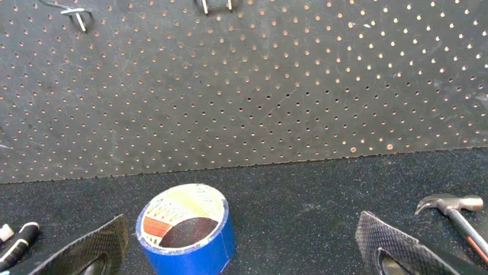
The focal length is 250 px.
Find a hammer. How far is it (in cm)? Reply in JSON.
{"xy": [450, 203], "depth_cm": 25.9}
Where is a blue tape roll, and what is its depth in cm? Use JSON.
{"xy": [202, 258], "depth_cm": 21.7}
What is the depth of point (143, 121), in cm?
35.9
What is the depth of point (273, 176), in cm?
35.5
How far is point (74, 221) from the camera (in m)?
0.324
